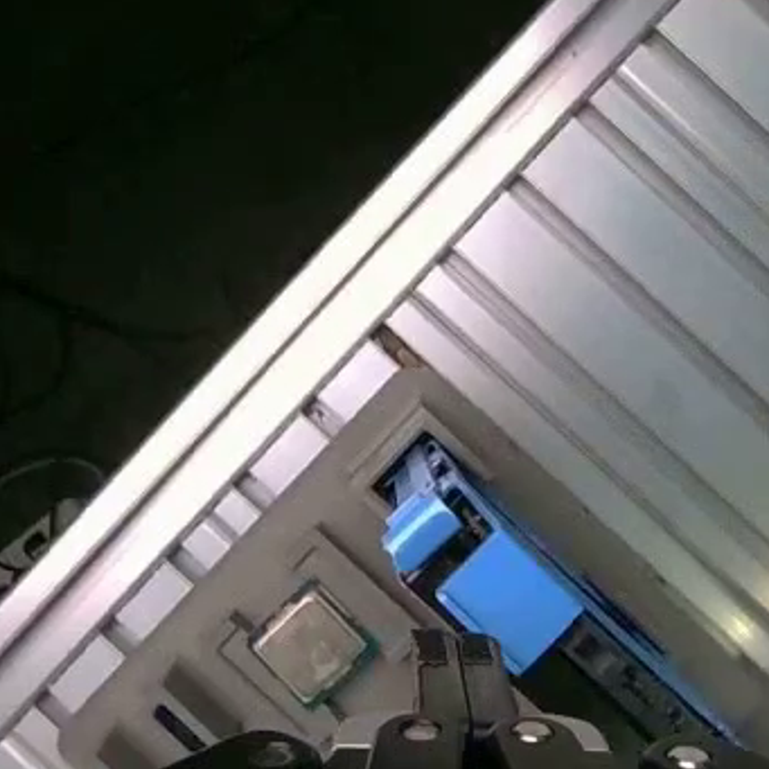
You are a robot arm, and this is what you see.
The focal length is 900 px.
The processor chip, when compared with the disk in the photo, sits on the left.
Moving the disk over to the grey tray seen at x=201, y=634 requires a horizontal shift in the frame to the left.
toward the processor chip, the camera-relative depth direction for the disk: farther
